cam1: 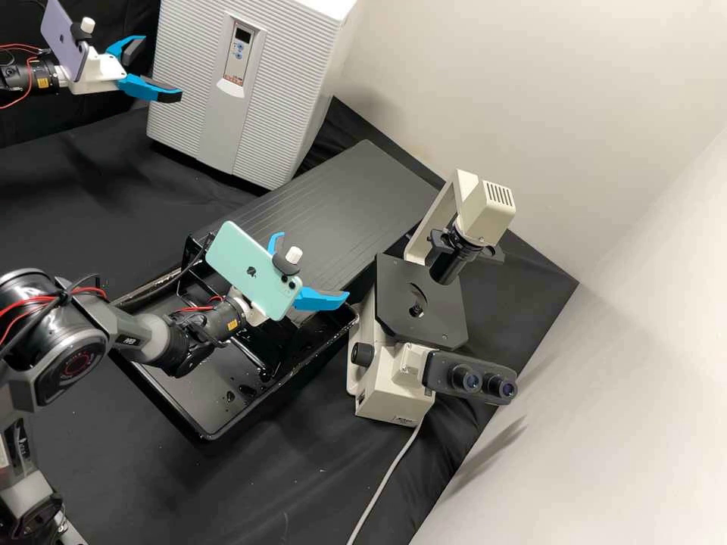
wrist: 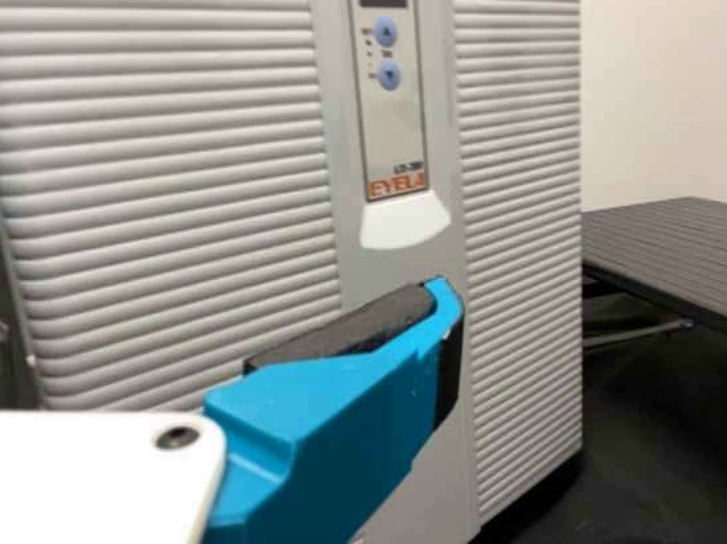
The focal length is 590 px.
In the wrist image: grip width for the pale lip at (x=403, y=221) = 24 mm
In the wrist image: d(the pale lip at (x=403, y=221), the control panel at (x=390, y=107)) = 52 mm
